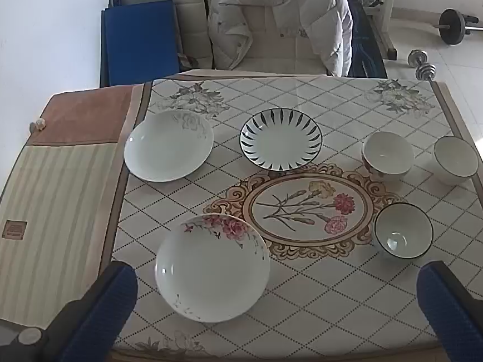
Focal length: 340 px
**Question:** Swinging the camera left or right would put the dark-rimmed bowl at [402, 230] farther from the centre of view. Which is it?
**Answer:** left

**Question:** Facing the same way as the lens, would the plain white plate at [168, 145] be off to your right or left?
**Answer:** left

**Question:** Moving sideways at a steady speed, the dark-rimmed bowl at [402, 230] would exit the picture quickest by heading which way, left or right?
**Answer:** right

